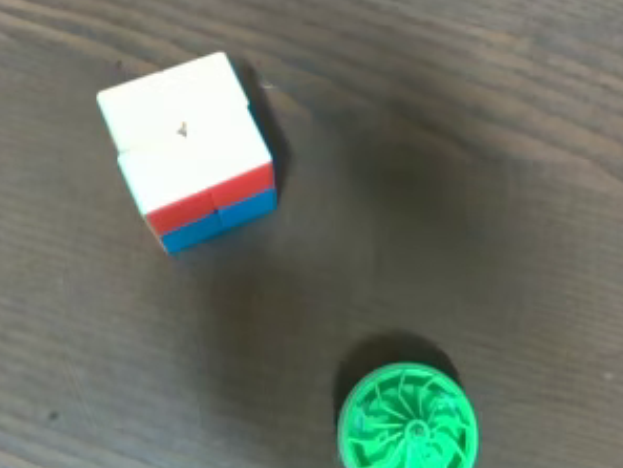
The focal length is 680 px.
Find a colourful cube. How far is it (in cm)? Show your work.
Pixel: (194, 156)
Edge pixels: (159, 75), (223, 230)
Size in the image = sqrt((223 - 159)^2 + (230 - 75)^2) = 168 px
Actual size ≈ 6.3 cm
Distance = focal length * actual size / size in the image = 680 * 6.3 / 168 = 25.5 cm
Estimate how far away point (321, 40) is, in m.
0.314
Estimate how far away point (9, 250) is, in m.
0.274
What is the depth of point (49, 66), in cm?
29.8
